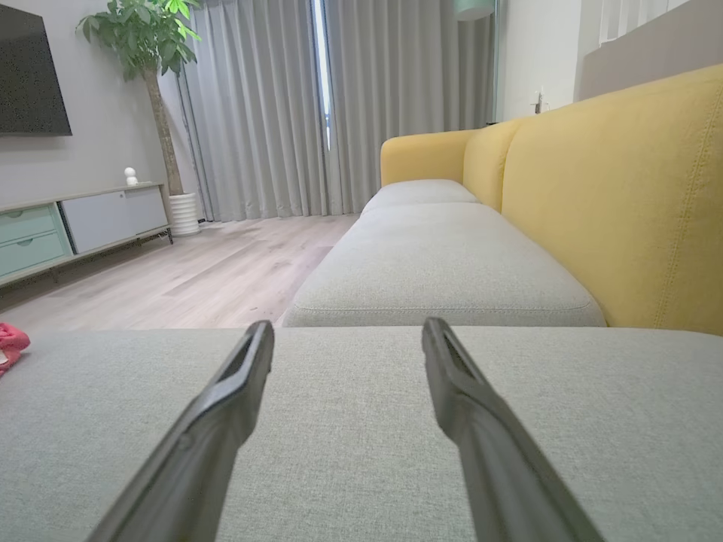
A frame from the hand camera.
Is it the case that the point at (660, 445) lies farther from the camera than the TV cabinet at (10, 234)? Answer yes or no.
No.
Is the camera closer to the point at (510, 138) than to the point at (319, 177)? Answer yes or no.
Yes.
Measure how far the point at (319, 177) and the TV cabinet at (10, 234) are from each other.
2.54 m.
